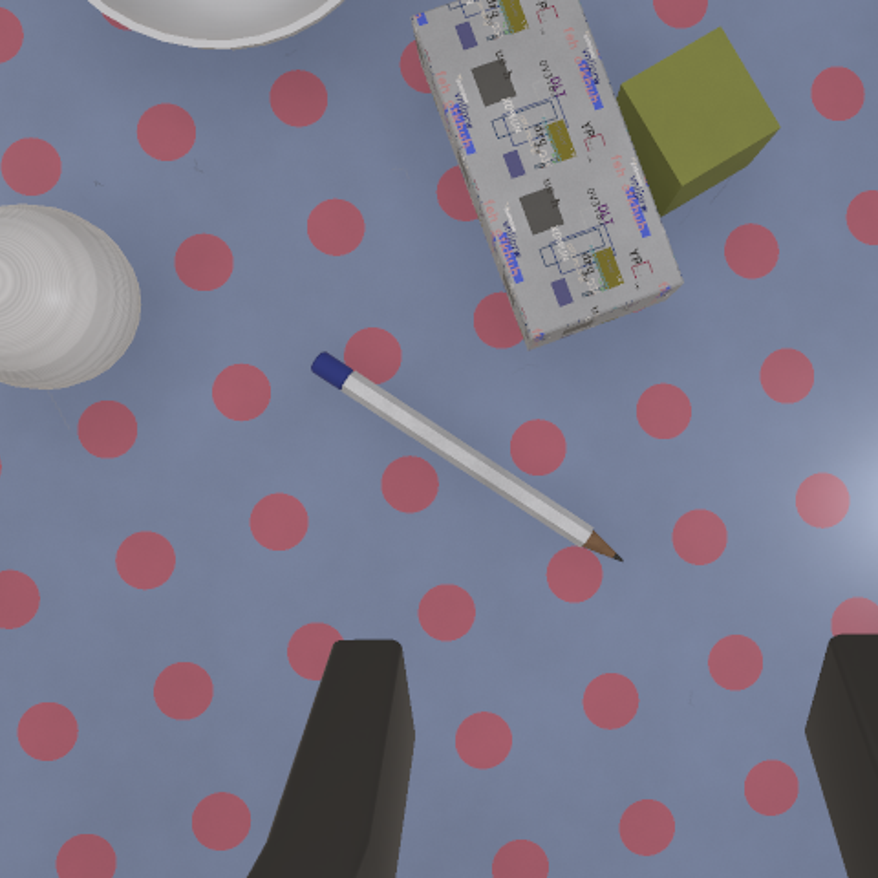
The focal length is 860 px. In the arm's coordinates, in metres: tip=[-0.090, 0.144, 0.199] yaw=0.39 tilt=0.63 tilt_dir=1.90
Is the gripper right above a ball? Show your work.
Ball: at (48, 297)
Going straight down, the gripper lands at: (542, 535)
Gap right in the picture ≈ -0.168 m
Gap up in the picture ≈ 0.088 m
Picture right, in the arm's axes = (cos(yaw), sin(yaw)) = (cos(0.39), sin(0.39)) = (0.925, 0.380)
Picture up, in the arm's axes = (-sin(yaw), cos(yaw)) = (-0.380, 0.925)
Move = gap right × picture right + gap up × picture up = -0.168 × (0.925, 0.380) + 0.088 × (-0.380, 0.925) = (-0.189, 0.018) m
Target = tip + move = (-0.090, 0.144) + (-0.189, 0.018) = (-0.279, 0.162) m
Length of the move = √((-0.189)² + 0.018²) = 0.190 m
Lined up (within 0.02 m)? 0.190 ≥ 0.02, so no
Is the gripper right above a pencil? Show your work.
Pencil: at (460, 454)
Going straight down, the gripper lands at: (542, 535)
Gap right in the picture ≈ -0.033 m
Gap up in the picture ≈ 0.034 m
Picture right, in the arm's axes = (cos(yaw), sin(yaw)) = (cos(0.39), sin(0.39)) = (0.925, 0.380)
Picture up, in the arm's axes = (-sin(yaw), cos(yaw)) = (-0.380, 0.925)
Move = gap right × picture right + gap up × picture up = -0.033 × (0.925, 0.380) + 0.034 × (-0.380, 0.925) = (-0.043, 0.019) m
Target = tip + move = (-0.090, 0.144) + (-0.043, 0.019) = (-0.133, 0.163) m
Length of the move = √((-0.043)² + 0.019²) = 0.047 m
Lined up (within 0.02 m)? 0.047 ≥ 0.02, so no
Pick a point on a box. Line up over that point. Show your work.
Box: at (546, 161)
Going straight down, the gripper lands at: (542, 535)
Gap right in the picture ≈ 0.001 m
Gap up in the picture ≈ 0.144 m
Picture right, in the arm's axes = (cos(yaw), sin(yaw)) = (cos(0.39), sin(0.39)) = (0.925, 0.380)
Picture up, in the arm's axes = (-sin(yaw), cos(yaw)) = (-0.380, 0.925)
Move = gap right × picture right + gap up × picture up = 0.001 × (0.925, 0.380) + 0.144 × (-0.380, 0.925) = (-0.054, 0.134) m
Target = tip + move = (-0.090, 0.144) + (-0.054, 0.134) = (-0.144, 0.278) m
Length of the move = √((-0.054)² + 0.134²) = 0.144 m
Lined up before the move (within 0.02 m)? 0.144 ≥ 0.02, so no
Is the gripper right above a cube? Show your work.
Cube: at (694, 119)
Going straight down, the gripper lands at: (542, 535)
Gap right in the picture ≈ 0.056 m
Gap up in the picture ≈ 0.159 m
Picture right, in the arm's axes = (cos(yaw), sin(yaw)) = (cos(0.39), sin(0.39)) = (0.925, 0.380)
Picture up, in the arm's axes = (-sin(yaw), cos(yaw)) = (-0.380, 0.925)
Move = gap right × picture right + gap up × picture up = 0.056 × (0.925, 0.380) + 0.159 × (-0.380, 0.925) = (-0.009, 0.168) m
Target = tip + move = (-0.090, 0.144) + (-0.009, 0.168) = (-0.099, 0.312) m
Length of the move = √((-0.009)² + 0.168²) = 0.168 m
Lined up (within 0.02 m)? 0.168 ≥ 0.02, so no
